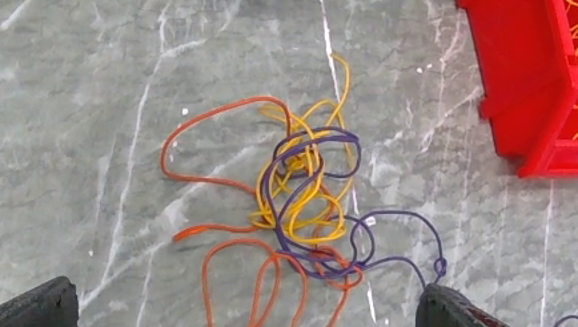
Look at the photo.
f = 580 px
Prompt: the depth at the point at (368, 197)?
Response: 14.0 inches

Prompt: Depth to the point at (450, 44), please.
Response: 16.9 inches

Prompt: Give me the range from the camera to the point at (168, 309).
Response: 11.2 inches

